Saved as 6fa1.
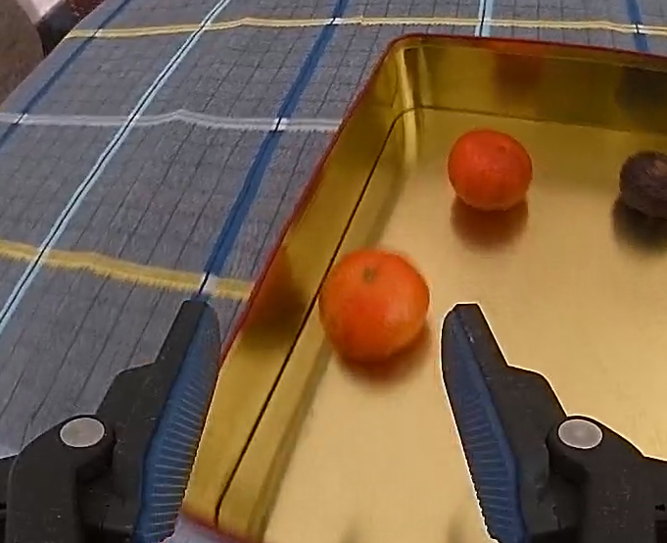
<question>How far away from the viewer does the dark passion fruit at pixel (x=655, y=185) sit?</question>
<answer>The camera is 22.8 cm from the dark passion fruit at pixel (x=655, y=185).</answer>
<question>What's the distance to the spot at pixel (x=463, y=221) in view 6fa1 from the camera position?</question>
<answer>Looks like 26.5 cm.</answer>
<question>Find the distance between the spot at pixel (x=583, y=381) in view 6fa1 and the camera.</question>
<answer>Roughly 21.0 cm.</answer>
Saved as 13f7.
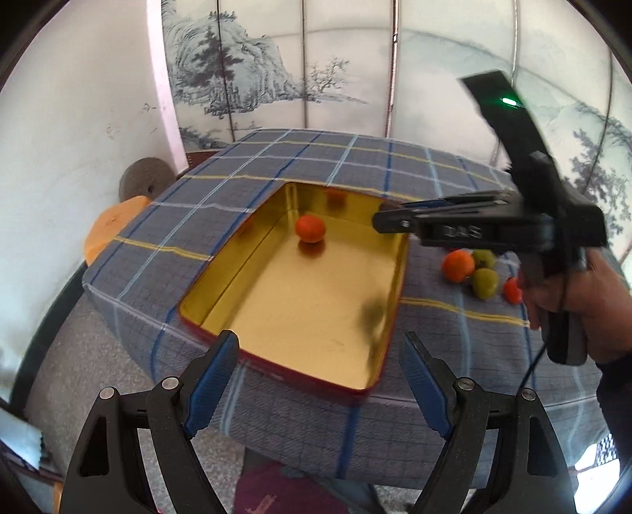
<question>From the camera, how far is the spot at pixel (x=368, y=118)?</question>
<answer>Estimated at 91.1 cm.</answer>
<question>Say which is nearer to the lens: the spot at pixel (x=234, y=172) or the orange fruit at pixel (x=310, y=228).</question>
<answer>The nearer one is the orange fruit at pixel (x=310, y=228).</answer>
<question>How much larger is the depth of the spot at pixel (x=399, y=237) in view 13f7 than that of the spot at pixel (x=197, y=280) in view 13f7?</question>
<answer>Around 11.1 cm, I think.</answer>
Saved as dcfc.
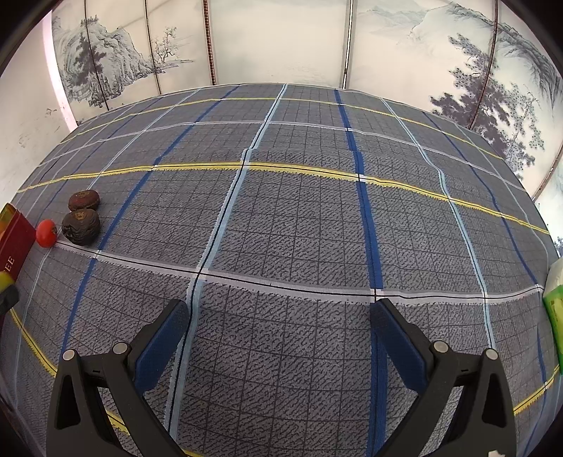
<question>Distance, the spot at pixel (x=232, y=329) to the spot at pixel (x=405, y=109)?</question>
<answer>Around 48.5 cm, point to point.</answer>
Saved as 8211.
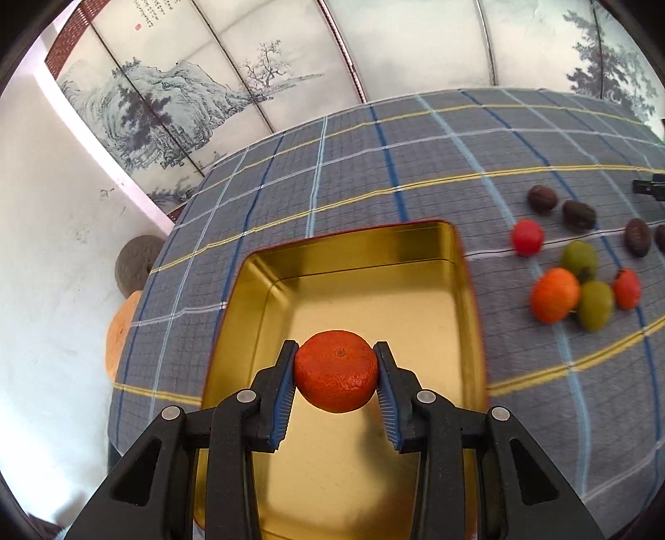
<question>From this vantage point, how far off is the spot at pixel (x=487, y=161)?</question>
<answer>It's about 24.5 cm away.</answer>
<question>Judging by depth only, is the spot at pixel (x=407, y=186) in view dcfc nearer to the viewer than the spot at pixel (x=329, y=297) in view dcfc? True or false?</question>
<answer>False</answer>
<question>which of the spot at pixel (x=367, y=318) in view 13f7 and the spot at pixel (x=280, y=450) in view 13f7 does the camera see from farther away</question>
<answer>Farther: the spot at pixel (x=367, y=318) in view 13f7</answer>
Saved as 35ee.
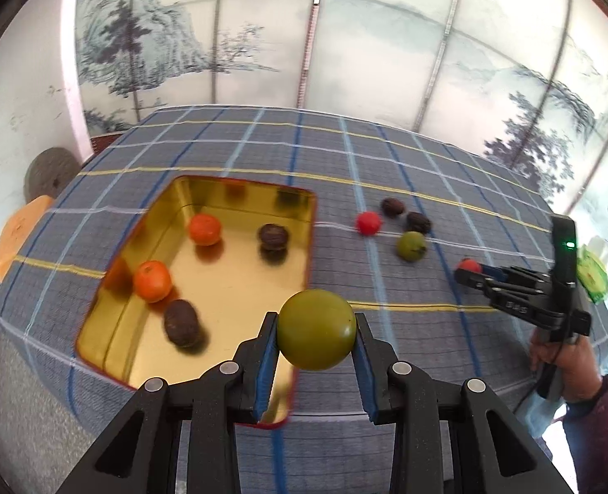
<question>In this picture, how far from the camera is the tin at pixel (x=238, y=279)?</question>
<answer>Its depth is about 24.9 cm.</answer>
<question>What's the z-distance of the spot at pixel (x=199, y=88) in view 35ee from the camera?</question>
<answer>Approximately 100.8 cm.</answer>
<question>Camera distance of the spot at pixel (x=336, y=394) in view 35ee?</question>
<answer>About 18.3 cm.</answer>
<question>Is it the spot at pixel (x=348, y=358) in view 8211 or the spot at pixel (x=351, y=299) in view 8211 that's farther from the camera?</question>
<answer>The spot at pixel (x=351, y=299) in view 8211 is the farther one.</answer>
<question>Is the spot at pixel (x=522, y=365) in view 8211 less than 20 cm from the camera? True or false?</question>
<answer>True</answer>
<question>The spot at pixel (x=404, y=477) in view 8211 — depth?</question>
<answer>That's 12.5 cm.</answer>
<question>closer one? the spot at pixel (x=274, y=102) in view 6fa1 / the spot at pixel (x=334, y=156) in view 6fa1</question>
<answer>The spot at pixel (x=334, y=156) in view 6fa1.</answer>
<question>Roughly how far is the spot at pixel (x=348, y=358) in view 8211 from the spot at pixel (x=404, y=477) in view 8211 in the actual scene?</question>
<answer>Approximately 10.9 cm.</answer>
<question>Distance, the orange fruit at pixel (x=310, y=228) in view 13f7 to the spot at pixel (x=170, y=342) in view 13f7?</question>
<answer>Estimated: 20.6 cm.</answer>
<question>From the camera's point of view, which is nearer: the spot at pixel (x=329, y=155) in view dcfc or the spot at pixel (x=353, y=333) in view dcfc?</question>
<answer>The nearer one is the spot at pixel (x=353, y=333) in view dcfc.</answer>
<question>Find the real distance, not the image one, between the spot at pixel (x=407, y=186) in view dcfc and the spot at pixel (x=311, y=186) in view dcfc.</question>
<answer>I get 9.5 cm.</answer>
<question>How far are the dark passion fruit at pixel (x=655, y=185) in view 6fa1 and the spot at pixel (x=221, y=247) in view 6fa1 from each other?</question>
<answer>It's about 19.8 cm.</answer>
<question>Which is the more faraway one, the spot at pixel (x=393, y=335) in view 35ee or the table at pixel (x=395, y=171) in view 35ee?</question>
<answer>the table at pixel (x=395, y=171) in view 35ee</answer>
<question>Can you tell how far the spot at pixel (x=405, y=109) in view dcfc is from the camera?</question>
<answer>Roughly 33.5 cm from the viewpoint.</answer>
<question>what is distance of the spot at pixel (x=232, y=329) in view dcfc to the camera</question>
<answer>Somewhere near 10.7 cm.</answer>
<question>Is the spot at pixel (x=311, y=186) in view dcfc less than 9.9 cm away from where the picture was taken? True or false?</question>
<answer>False</answer>
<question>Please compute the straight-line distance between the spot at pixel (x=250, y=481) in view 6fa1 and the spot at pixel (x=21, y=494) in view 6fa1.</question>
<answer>My estimate is 15.1 cm.</answer>
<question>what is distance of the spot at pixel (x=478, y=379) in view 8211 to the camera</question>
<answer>11.4 cm from the camera.</answer>
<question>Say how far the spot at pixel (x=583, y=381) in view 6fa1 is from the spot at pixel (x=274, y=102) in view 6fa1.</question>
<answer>Roughly 23.1 cm in a straight line.</answer>
